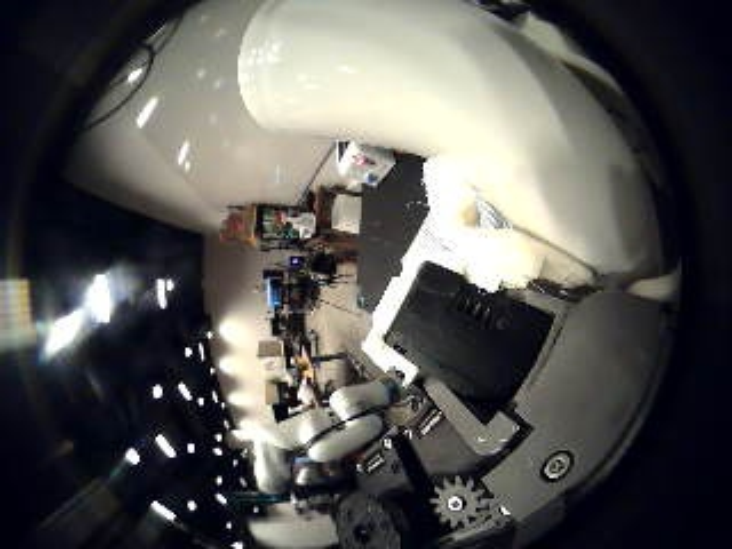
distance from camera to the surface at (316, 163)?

The camera is 113.9 cm from the surface at (316, 163).

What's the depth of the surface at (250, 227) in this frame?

I'd estimate 194.2 cm.

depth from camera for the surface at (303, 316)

Its depth is about 547.6 cm.

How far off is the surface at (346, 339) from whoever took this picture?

It's about 285.6 cm away.

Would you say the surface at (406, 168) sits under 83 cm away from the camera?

Yes

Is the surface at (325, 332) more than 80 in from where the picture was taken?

Yes

